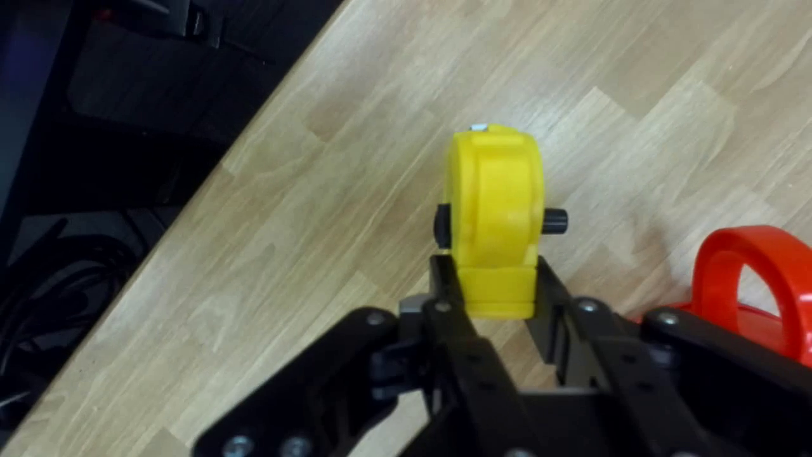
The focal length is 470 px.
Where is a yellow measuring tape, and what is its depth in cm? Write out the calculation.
Location: (498, 203)
Edge pixels: (485, 318), (517, 131)
Span in pixels = sqrt((517 - 485)^2 + (318 - 131)^2) = 190 px
Real span: about 6.3 cm
Distance from the camera = focal length * real span / span in pixels = 470 * 6.3 / 190 = 15.6 cm
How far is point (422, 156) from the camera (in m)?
0.237
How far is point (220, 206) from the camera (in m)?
0.251
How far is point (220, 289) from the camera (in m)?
0.256
